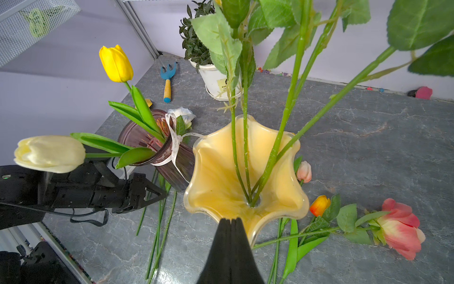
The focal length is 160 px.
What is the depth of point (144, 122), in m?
0.264
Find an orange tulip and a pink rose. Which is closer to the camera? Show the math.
Orange tulip: pixel (319, 205), depth: about 32.2 cm
Pink rose: pixel (400, 228), depth: about 27.1 cm
Depths: 27.1 < 32.2
Closer: pink rose
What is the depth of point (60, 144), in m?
0.151
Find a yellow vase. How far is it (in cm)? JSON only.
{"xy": [216, 177], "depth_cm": 23.5}
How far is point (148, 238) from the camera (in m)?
0.391
